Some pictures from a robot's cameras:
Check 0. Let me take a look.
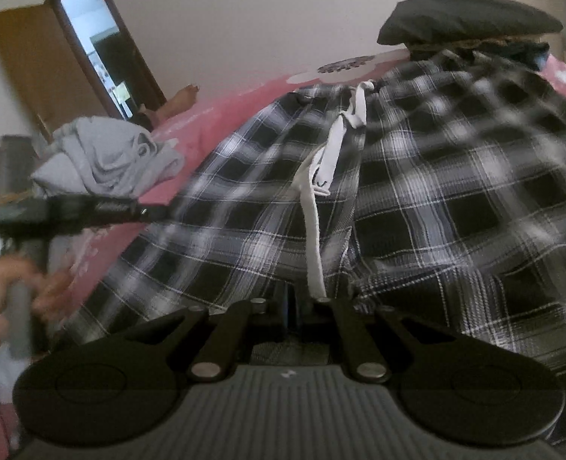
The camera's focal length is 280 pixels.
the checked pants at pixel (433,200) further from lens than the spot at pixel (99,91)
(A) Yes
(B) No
(B)
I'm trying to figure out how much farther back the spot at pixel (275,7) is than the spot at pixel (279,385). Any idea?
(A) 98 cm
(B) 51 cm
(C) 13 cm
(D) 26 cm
(A)
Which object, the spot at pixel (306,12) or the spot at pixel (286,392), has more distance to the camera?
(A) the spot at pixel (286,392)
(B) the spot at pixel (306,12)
(B)
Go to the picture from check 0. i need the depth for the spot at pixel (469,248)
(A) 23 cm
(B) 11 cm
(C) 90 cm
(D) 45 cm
(B)
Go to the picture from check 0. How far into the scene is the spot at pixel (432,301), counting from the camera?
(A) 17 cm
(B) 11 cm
(B)
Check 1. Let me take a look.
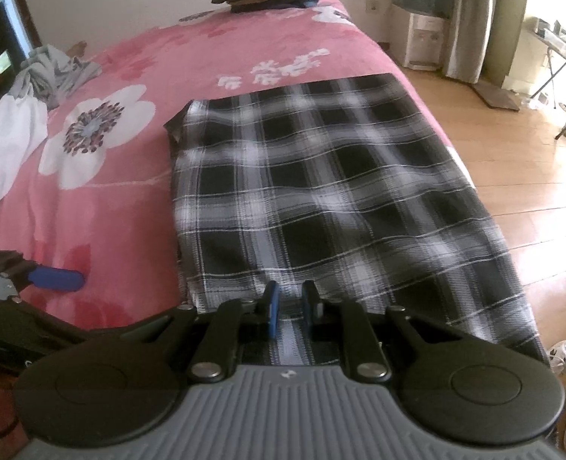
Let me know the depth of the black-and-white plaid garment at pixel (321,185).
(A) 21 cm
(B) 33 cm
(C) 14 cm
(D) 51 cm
(A)
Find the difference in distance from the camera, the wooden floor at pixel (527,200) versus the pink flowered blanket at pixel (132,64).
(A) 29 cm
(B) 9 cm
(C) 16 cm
(A)
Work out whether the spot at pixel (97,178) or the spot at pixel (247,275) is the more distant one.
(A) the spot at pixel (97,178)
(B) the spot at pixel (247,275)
(A)
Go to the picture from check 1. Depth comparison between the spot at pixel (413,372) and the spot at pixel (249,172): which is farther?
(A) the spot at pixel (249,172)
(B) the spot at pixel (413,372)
(A)
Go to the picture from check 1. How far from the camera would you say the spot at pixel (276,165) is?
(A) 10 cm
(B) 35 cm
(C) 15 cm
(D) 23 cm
(D)
